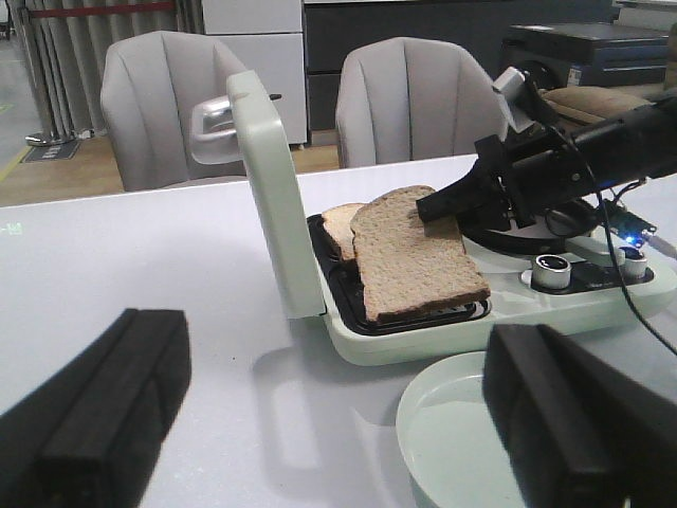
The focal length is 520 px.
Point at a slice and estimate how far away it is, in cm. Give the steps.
Pixel: (417, 270)
Edge pixels: (357, 265), (461, 239)
Size in pixels = √((461 - 357)² + (265 - 239)²) = 107 px
Actual size ≈ 9.7 cm
Distance from the camera = focal length · actual size / size in pixels = 520 · 9.7 / 107 = 47.1 cm
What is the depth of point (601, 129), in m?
0.417
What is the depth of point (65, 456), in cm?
6.7
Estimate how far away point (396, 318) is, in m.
0.441
